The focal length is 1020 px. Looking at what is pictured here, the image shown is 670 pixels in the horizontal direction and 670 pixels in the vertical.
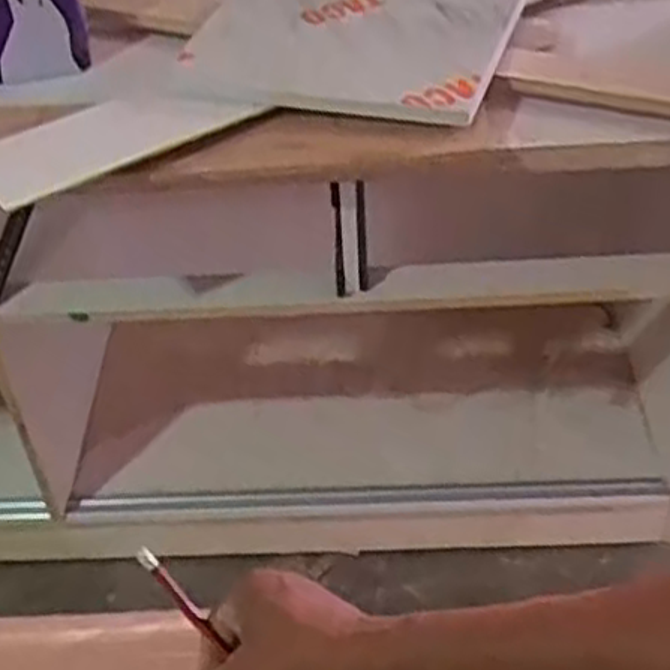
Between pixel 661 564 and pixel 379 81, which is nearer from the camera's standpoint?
pixel 379 81

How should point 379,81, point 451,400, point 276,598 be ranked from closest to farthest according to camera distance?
1. point 276,598
2. point 379,81
3. point 451,400

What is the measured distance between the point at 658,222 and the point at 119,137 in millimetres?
735

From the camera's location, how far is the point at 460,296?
4.426 feet

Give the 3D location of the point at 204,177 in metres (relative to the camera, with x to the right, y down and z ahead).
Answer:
(-0.153, -0.183, 1.205)

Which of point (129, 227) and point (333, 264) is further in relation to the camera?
point (129, 227)

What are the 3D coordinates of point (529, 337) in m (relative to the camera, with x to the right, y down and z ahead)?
(0.357, 0.006, 1.885)

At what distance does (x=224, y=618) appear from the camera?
0.55m

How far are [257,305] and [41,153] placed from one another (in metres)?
0.34

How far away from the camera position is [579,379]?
1.95m

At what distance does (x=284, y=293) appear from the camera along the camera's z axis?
4.358 feet

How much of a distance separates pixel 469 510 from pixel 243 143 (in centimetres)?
76.3

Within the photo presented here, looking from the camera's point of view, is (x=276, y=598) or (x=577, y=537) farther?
(x=577, y=537)

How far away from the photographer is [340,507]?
168.1 cm

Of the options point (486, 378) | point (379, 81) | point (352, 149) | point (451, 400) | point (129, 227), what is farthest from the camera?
point (486, 378)

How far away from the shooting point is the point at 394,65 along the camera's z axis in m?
1.32

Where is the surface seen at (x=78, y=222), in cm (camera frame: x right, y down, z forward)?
(-39.4, -17.2, 157.4)

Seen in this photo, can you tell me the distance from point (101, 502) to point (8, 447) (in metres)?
0.28

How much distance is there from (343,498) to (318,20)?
2.468ft

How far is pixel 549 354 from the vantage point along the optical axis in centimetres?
188.6

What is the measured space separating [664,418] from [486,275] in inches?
16.93

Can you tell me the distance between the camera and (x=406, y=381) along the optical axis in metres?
1.98

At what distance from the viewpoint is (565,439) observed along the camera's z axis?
1654mm
